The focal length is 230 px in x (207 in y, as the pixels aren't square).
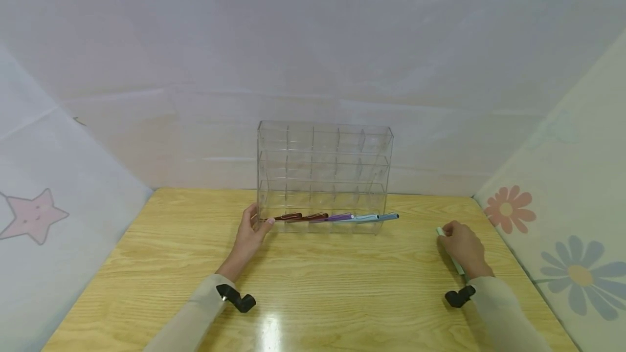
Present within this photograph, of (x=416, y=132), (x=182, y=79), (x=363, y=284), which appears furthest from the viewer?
(x=416, y=132)

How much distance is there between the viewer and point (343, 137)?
0.56 metres

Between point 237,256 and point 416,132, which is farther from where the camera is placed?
point 416,132

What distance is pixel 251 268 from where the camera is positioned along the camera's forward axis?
0.53 metres

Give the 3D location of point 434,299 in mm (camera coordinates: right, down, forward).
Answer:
(248, 299, 505)

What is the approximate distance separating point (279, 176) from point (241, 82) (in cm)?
27.9

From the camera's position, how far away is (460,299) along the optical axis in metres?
0.46

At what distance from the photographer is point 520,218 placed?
1.970 ft

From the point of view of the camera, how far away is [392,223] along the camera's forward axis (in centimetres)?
64.4

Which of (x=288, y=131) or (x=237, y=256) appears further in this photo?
(x=288, y=131)

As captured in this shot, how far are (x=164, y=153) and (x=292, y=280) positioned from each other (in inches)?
17.65

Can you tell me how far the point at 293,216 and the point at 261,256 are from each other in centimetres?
13.3

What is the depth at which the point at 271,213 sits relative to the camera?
2.095 feet

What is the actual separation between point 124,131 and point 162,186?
0.23 meters

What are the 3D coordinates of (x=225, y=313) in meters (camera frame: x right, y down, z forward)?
(-0.185, 0.299, 0.456)

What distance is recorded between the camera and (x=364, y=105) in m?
0.52

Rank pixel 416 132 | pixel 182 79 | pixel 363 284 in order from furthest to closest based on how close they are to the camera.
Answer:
pixel 416 132 > pixel 363 284 > pixel 182 79

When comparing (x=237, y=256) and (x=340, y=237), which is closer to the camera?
(x=237, y=256)

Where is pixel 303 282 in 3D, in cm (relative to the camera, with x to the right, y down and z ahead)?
(-3.7, 26.0, 51.2)

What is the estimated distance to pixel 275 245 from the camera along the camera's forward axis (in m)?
0.57

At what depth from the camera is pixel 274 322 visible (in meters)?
0.45

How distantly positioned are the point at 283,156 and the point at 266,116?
0.411 ft

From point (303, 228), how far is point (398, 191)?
322mm
